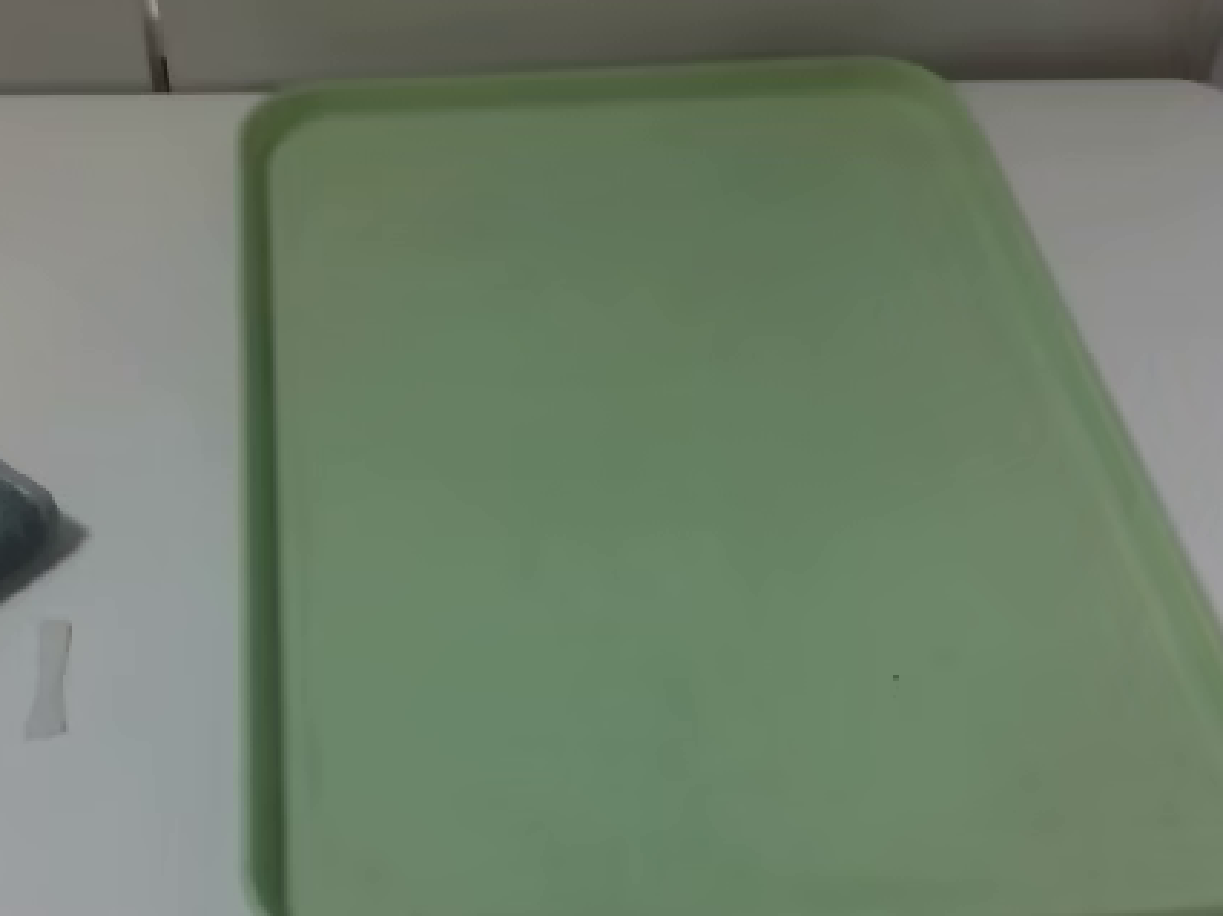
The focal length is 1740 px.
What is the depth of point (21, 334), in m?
0.56
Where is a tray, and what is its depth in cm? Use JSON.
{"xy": [722, 595], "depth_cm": 50.1}
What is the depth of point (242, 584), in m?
0.49
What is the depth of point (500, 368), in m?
0.56
